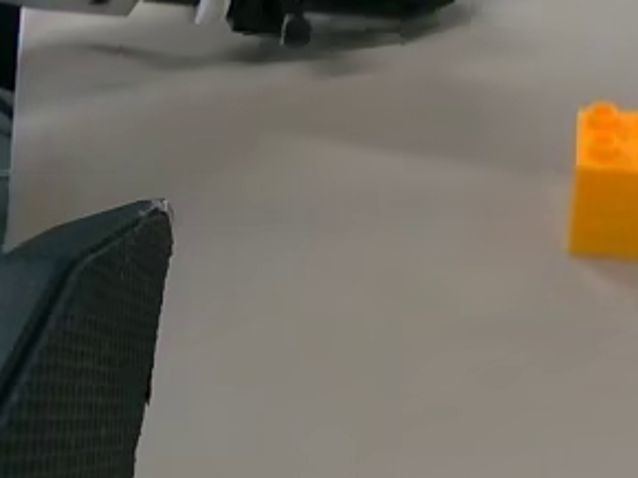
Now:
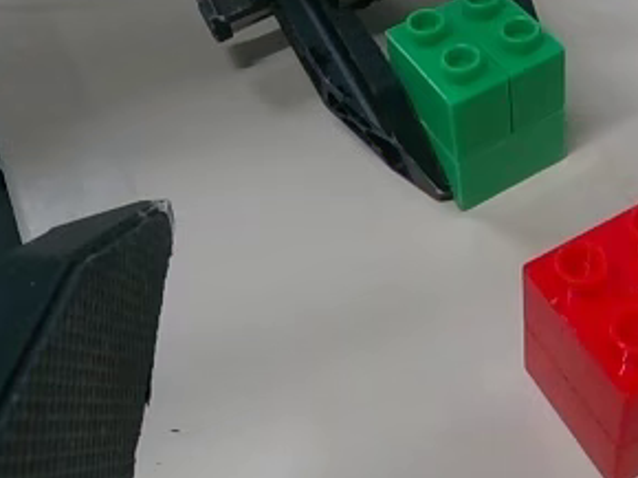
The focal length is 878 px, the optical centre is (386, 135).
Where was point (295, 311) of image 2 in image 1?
out of view
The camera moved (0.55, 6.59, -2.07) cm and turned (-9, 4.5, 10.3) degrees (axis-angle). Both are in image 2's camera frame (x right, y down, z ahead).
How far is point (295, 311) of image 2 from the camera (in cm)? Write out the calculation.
Same point in image 1: out of view, so can't triangulate
Depth: about 19.6 cm
